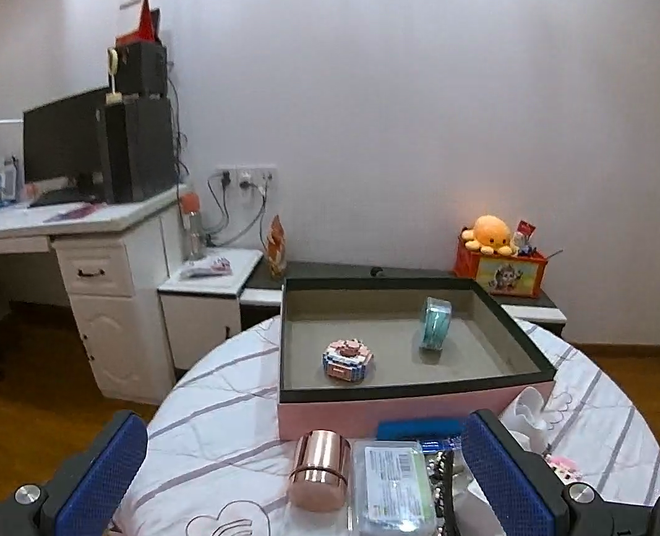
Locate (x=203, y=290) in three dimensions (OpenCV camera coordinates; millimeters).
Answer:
(-424, 71, 1235)

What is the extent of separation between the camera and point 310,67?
1297 millimetres

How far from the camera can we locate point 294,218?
1.513 meters

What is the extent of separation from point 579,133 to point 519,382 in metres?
1.474

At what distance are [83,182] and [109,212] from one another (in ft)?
1.648

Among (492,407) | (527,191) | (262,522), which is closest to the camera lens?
(262,522)

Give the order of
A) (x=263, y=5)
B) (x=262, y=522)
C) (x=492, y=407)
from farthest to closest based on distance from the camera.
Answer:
(x=263, y=5), (x=492, y=407), (x=262, y=522)

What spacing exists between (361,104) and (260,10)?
55.1cm

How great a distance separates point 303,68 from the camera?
51.21 inches

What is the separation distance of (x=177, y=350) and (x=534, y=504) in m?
1.442

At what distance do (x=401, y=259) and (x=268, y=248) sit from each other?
54.2cm

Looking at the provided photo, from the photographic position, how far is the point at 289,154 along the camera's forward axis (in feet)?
4.679

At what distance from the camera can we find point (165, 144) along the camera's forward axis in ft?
4.277

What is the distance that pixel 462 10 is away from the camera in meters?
1.166

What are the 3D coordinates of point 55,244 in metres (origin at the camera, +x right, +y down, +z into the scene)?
(-0.892, -0.099, 1.017)

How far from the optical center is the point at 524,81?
1.244 meters

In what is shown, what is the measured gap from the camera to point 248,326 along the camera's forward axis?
128.6 centimetres

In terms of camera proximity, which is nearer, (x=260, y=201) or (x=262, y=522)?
(x=262, y=522)

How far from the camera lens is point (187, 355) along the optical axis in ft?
4.402

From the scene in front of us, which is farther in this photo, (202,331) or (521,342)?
(202,331)

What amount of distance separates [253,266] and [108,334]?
1.940 feet

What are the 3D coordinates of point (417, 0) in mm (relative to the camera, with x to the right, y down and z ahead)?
(350, -1027, 1170)
